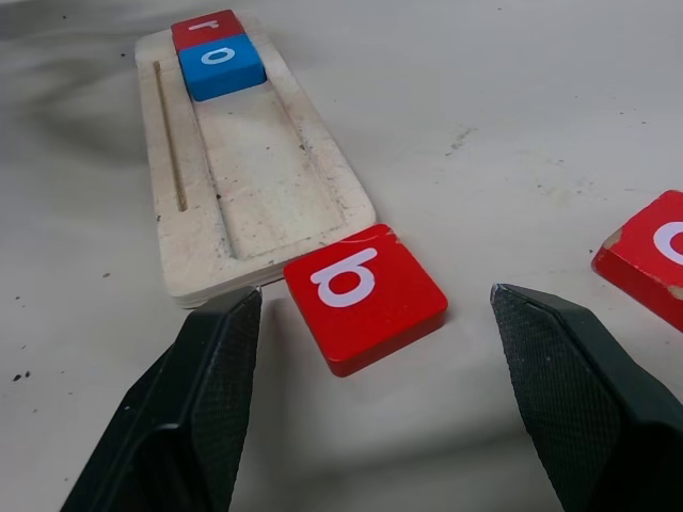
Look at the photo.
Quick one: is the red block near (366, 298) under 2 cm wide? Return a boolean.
False
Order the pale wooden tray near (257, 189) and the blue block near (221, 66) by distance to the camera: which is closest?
pale wooden tray
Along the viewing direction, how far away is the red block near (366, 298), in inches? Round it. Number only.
4
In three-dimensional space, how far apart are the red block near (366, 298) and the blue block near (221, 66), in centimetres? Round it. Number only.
12
